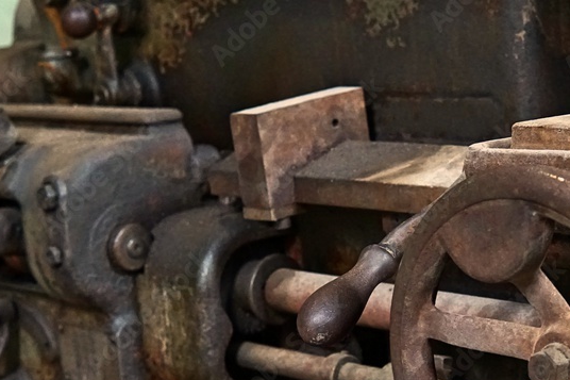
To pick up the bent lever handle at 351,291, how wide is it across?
about 28 millimetres

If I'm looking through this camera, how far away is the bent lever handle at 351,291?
about 1367 millimetres

